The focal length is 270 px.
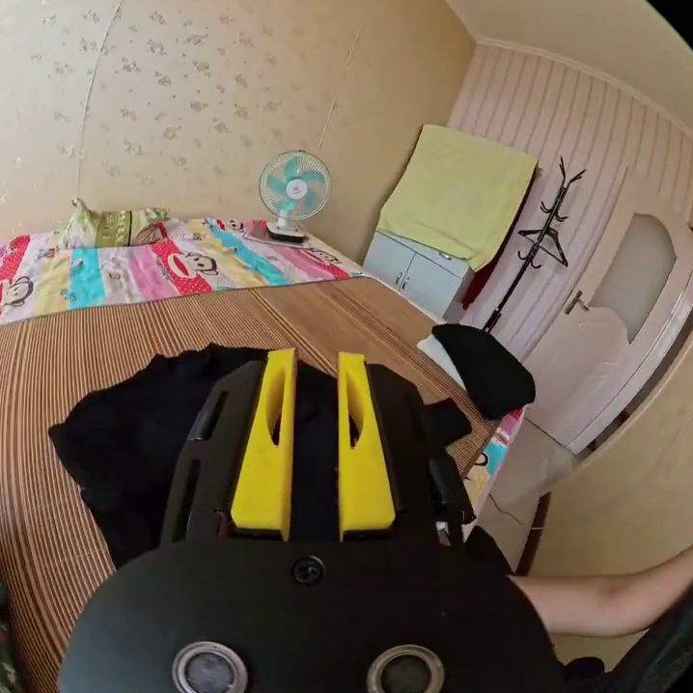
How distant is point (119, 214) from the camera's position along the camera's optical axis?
114.8 cm

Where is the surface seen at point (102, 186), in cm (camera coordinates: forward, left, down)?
(110.2, 149.7, -104.5)

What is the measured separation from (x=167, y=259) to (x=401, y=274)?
2336 millimetres

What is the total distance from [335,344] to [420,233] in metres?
2.202

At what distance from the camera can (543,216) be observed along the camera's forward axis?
2.181 m

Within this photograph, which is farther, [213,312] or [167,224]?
[167,224]

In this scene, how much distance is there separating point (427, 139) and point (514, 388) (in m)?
2.875

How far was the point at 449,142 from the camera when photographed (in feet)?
7.779

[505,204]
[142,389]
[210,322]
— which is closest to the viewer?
[142,389]

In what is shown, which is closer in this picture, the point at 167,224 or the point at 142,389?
the point at 142,389

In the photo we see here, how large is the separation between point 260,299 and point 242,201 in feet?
4.374

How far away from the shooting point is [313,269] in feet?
5.133

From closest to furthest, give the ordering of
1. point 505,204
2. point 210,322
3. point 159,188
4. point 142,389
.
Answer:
point 142,389 → point 210,322 → point 159,188 → point 505,204

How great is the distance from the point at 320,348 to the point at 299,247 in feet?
3.784

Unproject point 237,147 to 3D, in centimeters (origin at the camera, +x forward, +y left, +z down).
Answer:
(160.8, 76.2, -148.8)

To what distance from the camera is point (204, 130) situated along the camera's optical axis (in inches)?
53.79

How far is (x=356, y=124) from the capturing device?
2080 mm

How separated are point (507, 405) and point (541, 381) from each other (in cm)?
211.2

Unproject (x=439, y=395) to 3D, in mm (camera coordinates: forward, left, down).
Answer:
(969, -346, 176)

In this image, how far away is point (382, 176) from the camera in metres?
2.652

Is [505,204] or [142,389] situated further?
[505,204]

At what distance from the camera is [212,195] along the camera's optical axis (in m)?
1.713

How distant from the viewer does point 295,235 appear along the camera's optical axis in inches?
76.44
